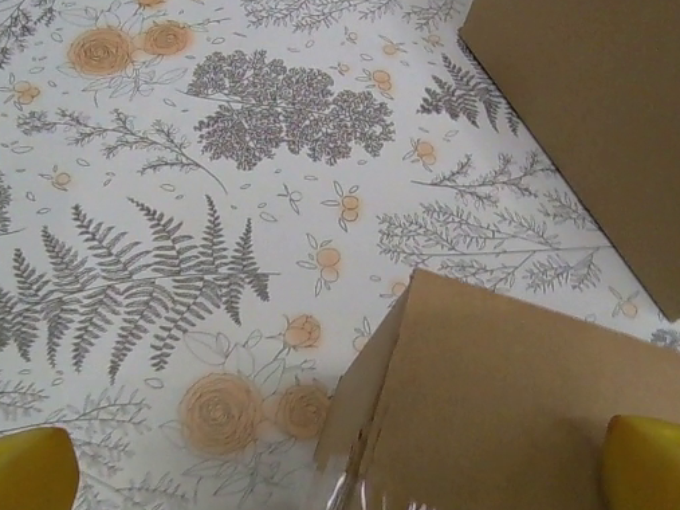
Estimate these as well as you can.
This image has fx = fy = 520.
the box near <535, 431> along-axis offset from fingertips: 0.6 cm
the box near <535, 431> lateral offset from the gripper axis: right: 3.8 cm
